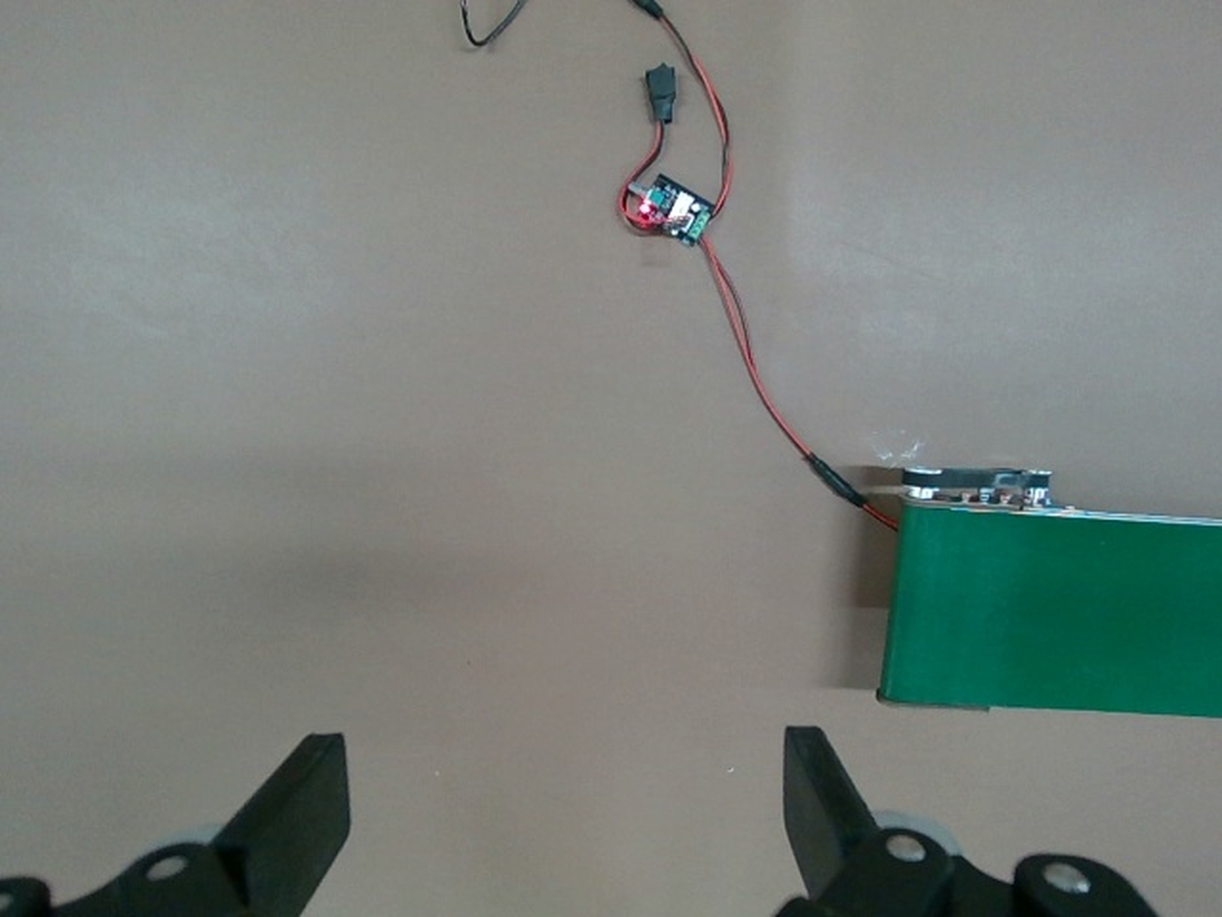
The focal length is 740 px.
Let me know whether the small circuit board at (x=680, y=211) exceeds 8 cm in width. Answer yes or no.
no

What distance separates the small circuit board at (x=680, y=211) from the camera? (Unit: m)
Relative to the camera, the small circuit board at (x=680, y=211) sits at a depth of 0.550 m.

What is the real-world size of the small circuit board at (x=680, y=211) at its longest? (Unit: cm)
End to end, the small circuit board at (x=680, y=211) spans about 5.0 cm.

